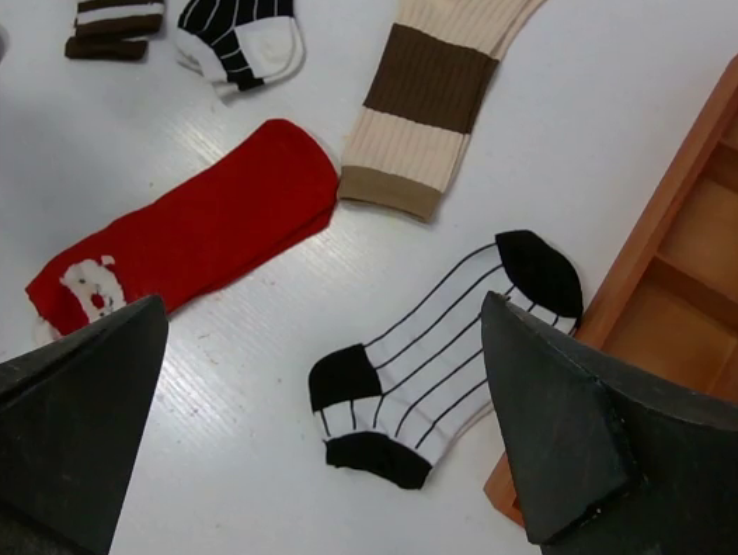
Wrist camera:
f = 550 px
Q: How far off is the red sock near (264, 198) from whoever took this picture?
a) 56.7 inches b) 29.7 inches c) 15.6 inches d) 8.2 inches
A: c)
Q: How wide does the red sock near (264, 198) measure?
a) 3.2 inches b) 5.6 inches
A: a)
Q: how long the red sock near (264, 198) is?
a) 5.0 inches b) 8.9 inches
A: b)
Q: Can you estimate how far the red sock near (264, 198) is from the wooden tray near (682, 308)?
a) 11.2 inches b) 6.2 inches
A: a)
